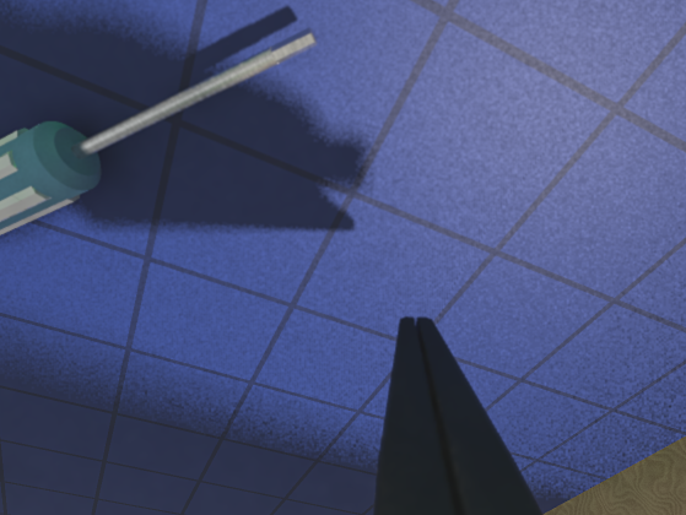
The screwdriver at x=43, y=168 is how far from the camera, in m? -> I'd say 0.103 metres.
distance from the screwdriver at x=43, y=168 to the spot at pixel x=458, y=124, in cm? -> Approximately 10.6 centimetres.
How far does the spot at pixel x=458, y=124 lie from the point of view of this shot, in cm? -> Around 11.4 centimetres.
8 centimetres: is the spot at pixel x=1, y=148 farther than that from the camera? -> Yes
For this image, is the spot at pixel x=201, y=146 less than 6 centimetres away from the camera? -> No
